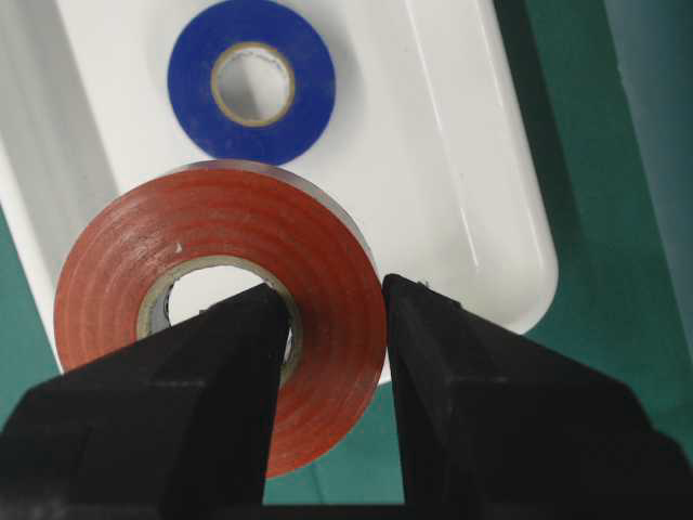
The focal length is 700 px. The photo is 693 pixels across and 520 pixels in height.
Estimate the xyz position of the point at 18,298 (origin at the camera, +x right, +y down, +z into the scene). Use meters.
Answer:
(-0.147, 0.012, 0.321)

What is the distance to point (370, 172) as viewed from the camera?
0.345 metres

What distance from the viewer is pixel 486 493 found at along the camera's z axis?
7.8cm

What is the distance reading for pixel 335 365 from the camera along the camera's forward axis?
0.501ft

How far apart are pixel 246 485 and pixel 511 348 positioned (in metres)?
0.048

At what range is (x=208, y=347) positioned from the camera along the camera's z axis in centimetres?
10.4

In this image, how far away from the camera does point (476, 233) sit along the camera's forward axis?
1.160ft

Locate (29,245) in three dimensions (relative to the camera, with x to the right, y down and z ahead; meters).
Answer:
(-0.124, -0.011, 0.280)

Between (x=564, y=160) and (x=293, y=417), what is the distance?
261 millimetres

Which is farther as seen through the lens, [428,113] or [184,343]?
[428,113]

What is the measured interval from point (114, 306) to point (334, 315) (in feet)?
0.153

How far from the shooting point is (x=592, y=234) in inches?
14.68

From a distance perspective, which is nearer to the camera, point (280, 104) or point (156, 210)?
point (156, 210)

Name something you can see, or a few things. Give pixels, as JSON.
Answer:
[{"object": "roll", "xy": [218, 294]}]

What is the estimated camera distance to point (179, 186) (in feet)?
0.472

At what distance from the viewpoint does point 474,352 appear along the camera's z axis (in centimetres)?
10.0

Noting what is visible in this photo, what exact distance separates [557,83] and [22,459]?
1.113 ft

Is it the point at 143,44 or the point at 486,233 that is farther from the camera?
the point at 486,233
